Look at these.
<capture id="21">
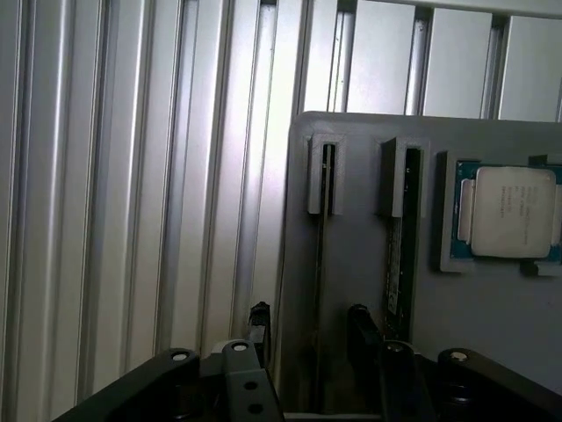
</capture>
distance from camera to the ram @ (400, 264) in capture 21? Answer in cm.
15.7 centimetres
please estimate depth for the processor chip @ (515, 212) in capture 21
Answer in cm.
15.8 centimetres
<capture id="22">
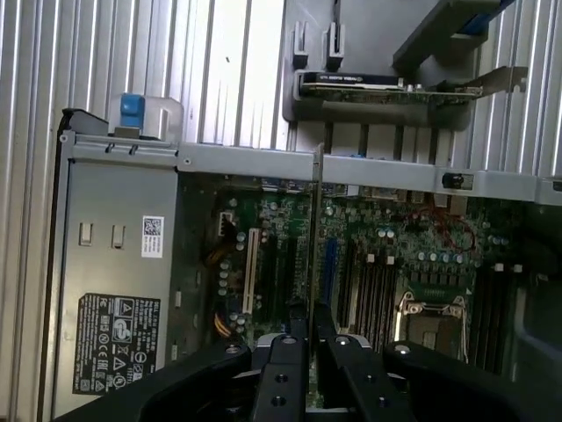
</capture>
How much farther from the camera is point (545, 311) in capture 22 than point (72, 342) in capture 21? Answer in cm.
15.4 centimetres
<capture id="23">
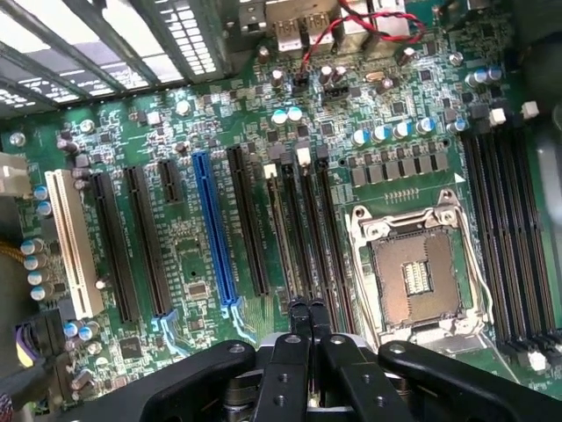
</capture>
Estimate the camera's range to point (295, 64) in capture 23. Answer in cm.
20.8 centimetres
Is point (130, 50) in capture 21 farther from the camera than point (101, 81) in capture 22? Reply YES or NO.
NO
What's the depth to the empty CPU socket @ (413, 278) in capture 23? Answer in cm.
21.4 centimetres
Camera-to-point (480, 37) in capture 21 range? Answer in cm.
17.4 centimetres
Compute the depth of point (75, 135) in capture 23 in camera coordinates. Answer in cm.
20.5 centimetres
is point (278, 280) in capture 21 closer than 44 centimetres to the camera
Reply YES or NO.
YES
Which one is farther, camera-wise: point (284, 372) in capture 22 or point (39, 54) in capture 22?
point (39, 54) in capture 22
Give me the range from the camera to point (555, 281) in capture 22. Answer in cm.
32.6 centimetres
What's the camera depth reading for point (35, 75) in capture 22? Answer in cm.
36.2 centimetres
